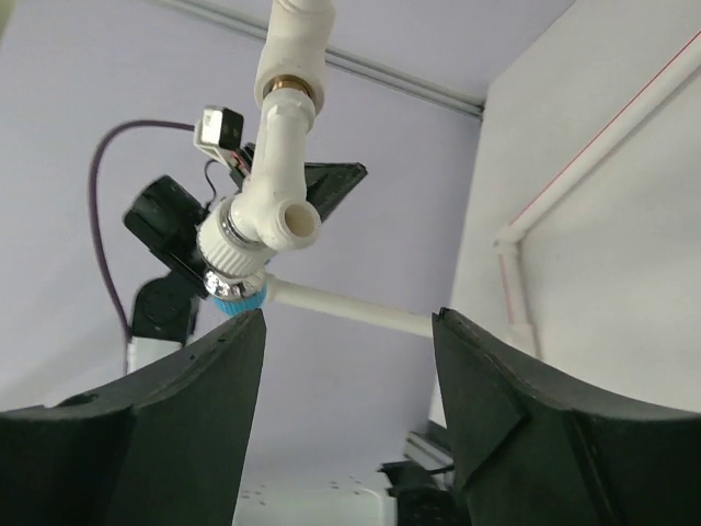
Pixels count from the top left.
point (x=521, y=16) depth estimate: 28.4 inches.
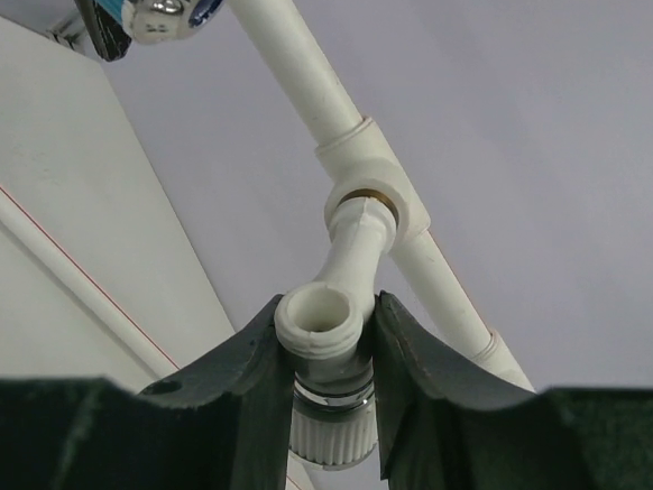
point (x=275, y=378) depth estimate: 3.5 inches.
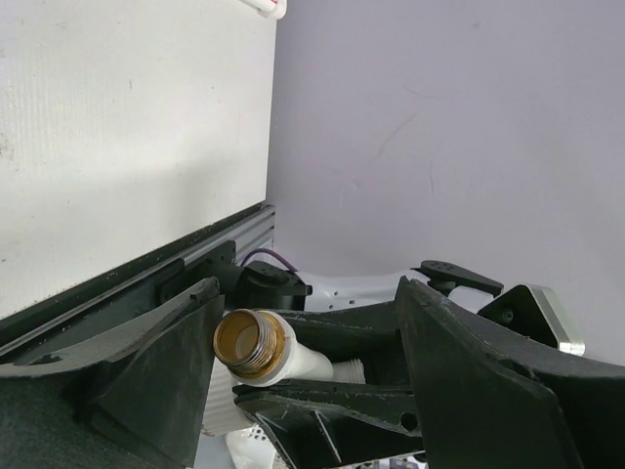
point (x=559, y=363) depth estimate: 2.7 inches.
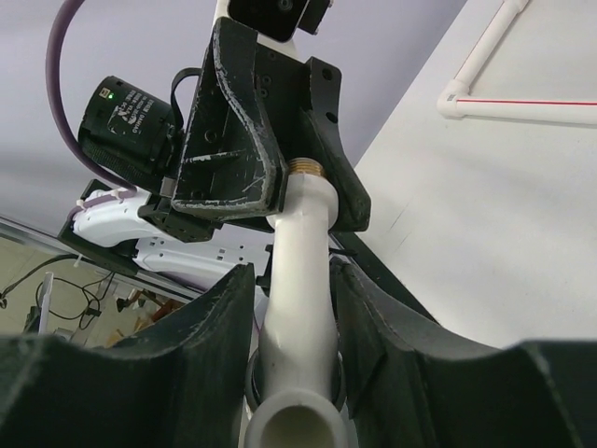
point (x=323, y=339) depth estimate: 3.7 inches.
